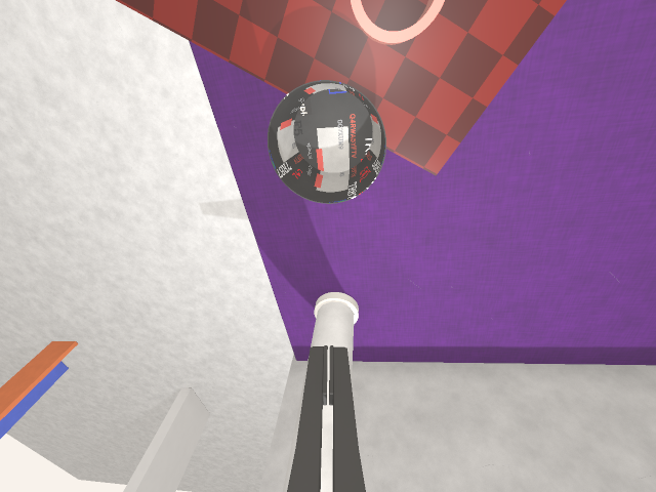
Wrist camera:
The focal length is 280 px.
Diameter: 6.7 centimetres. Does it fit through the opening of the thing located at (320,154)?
Yes.
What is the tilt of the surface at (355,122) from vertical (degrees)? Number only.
90
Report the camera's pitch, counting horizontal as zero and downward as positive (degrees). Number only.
56
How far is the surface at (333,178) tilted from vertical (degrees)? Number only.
12
